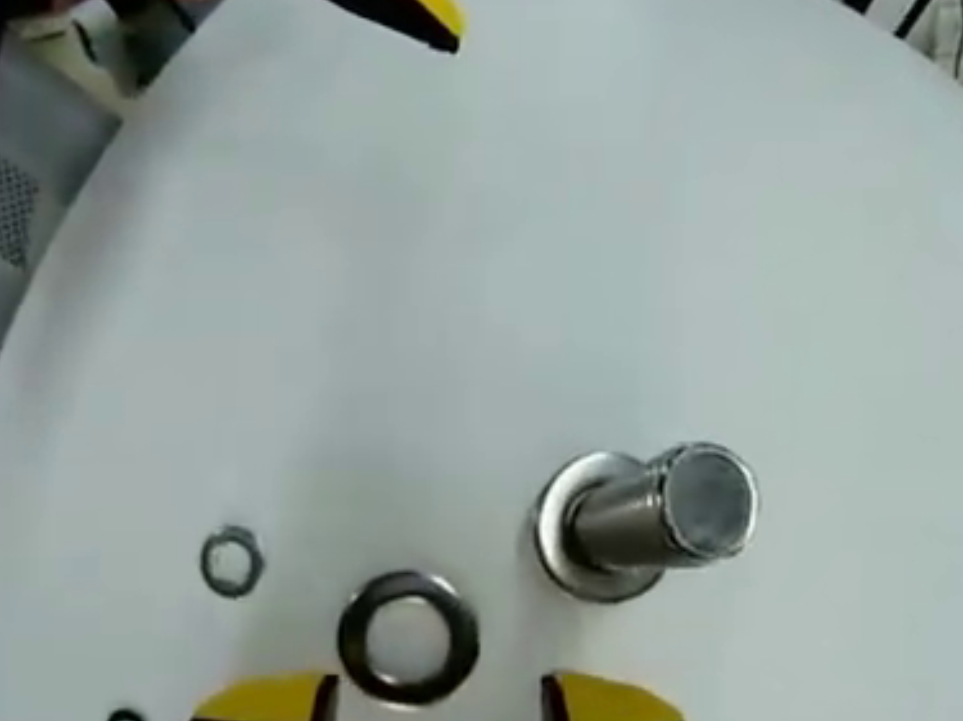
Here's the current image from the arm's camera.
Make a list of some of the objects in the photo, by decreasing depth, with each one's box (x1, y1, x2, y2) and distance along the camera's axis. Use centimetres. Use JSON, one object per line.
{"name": "dark metal ring", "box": [339, 572, 480, 708], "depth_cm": 13.0}
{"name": "small silver washer", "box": [534, 452, 663, 603], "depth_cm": 12.4}
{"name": "metal bolt", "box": [534, 444, 758, 603], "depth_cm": 9.8}

